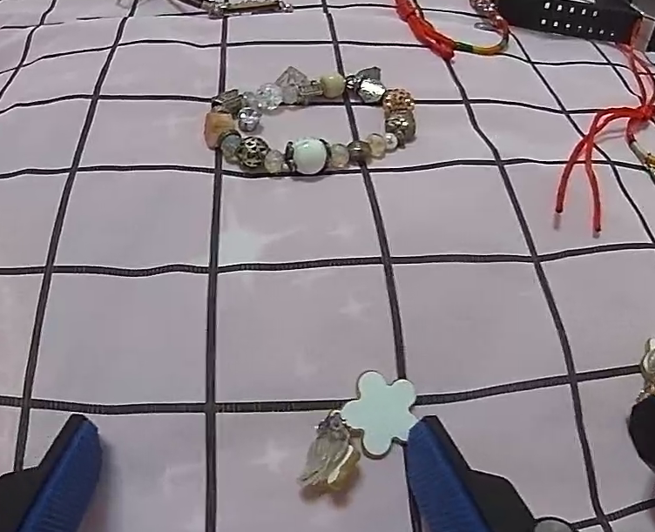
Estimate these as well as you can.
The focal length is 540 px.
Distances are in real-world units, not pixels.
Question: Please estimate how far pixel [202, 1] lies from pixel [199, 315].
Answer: Roughly 17.4cm

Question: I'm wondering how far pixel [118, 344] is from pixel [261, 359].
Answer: Roughly 3.6cm

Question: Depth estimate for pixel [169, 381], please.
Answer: Roughly 12.1cm

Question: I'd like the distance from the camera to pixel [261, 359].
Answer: Roughly 12.7cm

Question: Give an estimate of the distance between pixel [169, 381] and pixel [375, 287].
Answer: Roughly 5.8cm

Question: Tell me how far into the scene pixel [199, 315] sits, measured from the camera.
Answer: Roughly 13.2cm

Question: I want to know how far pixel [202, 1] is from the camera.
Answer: Roughly 23.1cm

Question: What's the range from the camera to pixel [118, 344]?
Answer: Roughly 12.5cm

